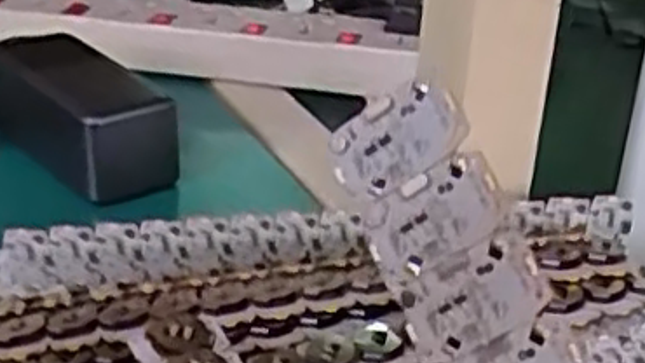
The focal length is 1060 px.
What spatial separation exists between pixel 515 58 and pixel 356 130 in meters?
0.256

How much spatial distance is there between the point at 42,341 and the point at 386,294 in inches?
4.82

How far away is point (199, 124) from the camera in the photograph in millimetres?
643

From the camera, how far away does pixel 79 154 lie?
54.0 cm

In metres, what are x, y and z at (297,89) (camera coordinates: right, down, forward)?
(-0.016, -0.058, 0.679)

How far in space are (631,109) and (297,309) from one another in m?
0.506

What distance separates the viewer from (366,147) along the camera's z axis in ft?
0.723

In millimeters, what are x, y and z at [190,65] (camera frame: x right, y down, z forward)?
(-85, -75, 692)

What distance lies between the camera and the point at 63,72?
1.932ft

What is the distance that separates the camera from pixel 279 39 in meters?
0.685

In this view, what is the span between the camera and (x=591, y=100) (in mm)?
852

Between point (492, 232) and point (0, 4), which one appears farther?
point (0, 4)

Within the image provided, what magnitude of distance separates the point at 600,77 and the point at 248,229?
49.0cm

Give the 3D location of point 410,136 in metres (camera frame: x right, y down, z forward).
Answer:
(0.018, -0.009, 0.215)

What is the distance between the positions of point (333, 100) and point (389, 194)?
462mm

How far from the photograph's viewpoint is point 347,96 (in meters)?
0.671

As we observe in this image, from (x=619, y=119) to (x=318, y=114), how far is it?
11.20 inches

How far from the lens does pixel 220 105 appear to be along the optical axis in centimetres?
66.9

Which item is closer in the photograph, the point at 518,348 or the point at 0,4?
the point at 518,348

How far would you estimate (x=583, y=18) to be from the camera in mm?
823
